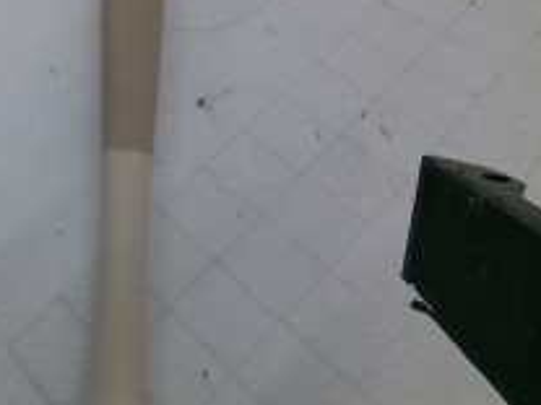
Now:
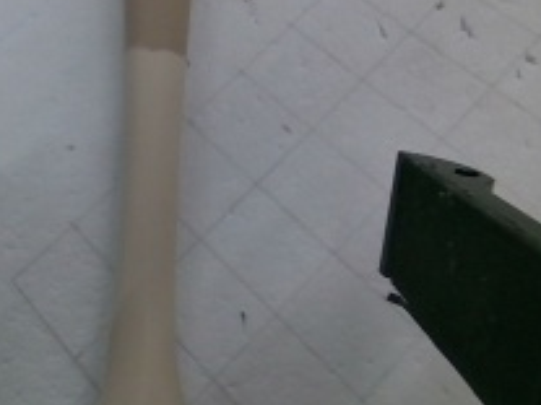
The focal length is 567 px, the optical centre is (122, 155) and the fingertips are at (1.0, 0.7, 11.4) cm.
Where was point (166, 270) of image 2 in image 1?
[139, 335]
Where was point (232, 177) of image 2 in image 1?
[195, 256]
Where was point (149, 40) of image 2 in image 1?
[124, 141]
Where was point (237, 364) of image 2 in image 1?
out of view
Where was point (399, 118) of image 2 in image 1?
[332, 205]
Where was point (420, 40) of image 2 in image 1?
[348, 142]
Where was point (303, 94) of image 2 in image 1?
[253, 187]
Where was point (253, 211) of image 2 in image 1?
[213, 284]
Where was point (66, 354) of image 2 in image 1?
out of view
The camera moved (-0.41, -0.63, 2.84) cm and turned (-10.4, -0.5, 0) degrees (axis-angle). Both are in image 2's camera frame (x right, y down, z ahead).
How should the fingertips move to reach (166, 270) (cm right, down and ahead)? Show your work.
In image 1: (139, 335)
Lens distortion: small
Corrected for the turn = (139, 335) rotated by (10.4, 0.5, 0) degrees = (143, 227)
Disparity in y = 227 − 270 = -43 px
Pixels from centre = 227 − 155 = 72 px
Depth = (focal length × move down − pixels from centre × move ahead) / disparity = (567 × (-0.63) − 72 × 2.84) / (-43) = (-357.21 − 204.48) / (-43) = -561.69 / (-43) = 13.1 cm
Right of the camera = (x − centre x) × depth / focal length = (166 − 122) × 13.1 / 567 = 1.0 cm
Down from the camera = (y − centre y) × depth / focal length = (270 − 155) × 13.1 / 567 = 2.7 cm
Offset = (right, down, depth) − fingertips = (1.0, 2.7, 13.1) − (1.0, 0.7, 11.4) = (0.0, 2.0, 1.7) cm
If I closed now, would that point be between the fingertips? no
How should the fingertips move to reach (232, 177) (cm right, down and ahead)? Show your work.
In image 1: (195, 256)
Lens distortion: small
Corrected for the turn = (195, 256) rotated by (10.4, 0.5, 0) degrees = (199, 152)
Disparity in x = 199 − 232 = -33 px
Pixels from centre = 199 − 122 = 77 px
Depth = (focal length × move right − pixels from centre × move ahead) / disparity = (567 × (-0.41) − 77 × 2.84) / (-33) = (-232.47 − 218.68) / (-33) = -451.15 / (-33) = 13.7 cm
Right of the camera = (x − centre x) × depth / focal length = (232 − 122) × 13.7 / 567 = 2.7 cm
Down from the camera = (y − centre y) × depth / focal length = (177 − 155) × 13.7 / 567 = 0.5 cm
Offset = (right, down, depth) − fingertips = (2.7, 0.5, 13.7) − (1.0, 0.7, 11.4) = (1.7, -0.2, 2.3) cm
If I closed now, would that point be between the fingertips? no
